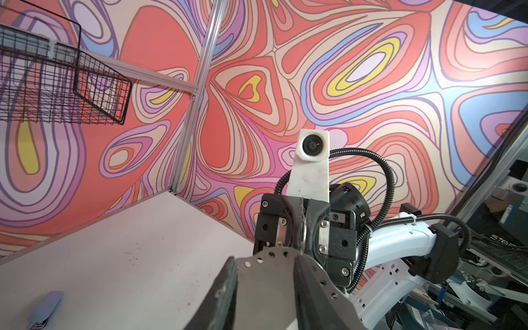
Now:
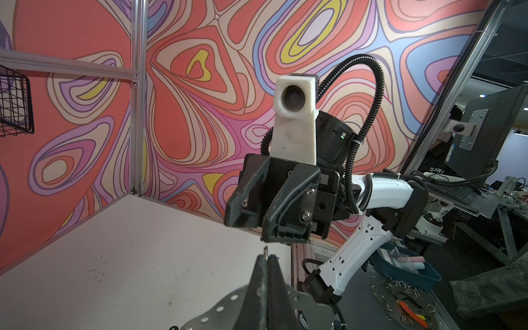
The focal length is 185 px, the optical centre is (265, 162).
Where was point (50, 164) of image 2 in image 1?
[117, 152]
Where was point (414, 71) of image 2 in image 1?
[467, 121]
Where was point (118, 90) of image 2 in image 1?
[180, 99]
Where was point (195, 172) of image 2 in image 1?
[228, 183]
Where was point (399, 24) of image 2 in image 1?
[454, 73]
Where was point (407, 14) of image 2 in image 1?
[464, 64]
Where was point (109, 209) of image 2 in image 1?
[149, 201]
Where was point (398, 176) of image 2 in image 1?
moved
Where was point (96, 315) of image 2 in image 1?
[125, 295]
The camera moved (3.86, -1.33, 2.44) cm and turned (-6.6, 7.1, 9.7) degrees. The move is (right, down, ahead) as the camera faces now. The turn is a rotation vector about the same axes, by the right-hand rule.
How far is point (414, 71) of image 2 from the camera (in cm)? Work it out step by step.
Match in image 1: (467, 121)
Lens distortion: small, but non-square pixels can throw off triangulation
Estimated depth ≈ 57.2 cm
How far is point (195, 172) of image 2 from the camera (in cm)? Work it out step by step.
Match in image 1: (228, 183)
Lens distortion: small
With the camera's turn undone = (228, 183) rotated by (6.6, -7.1, -9.7) degrees = (206, 170)
Disparity in x = 206 - 195 = 11 px
Pixels from centre = 206 - 265 = -59 px
Depth = (focal length * move right - pixels from centre * move ahead) / disparity = (185 * 3.86 - (-59) * 2.44) / 11 = (714.1 - (-143.96)) / 11 = 858.06 / 11 = 78.0 cm
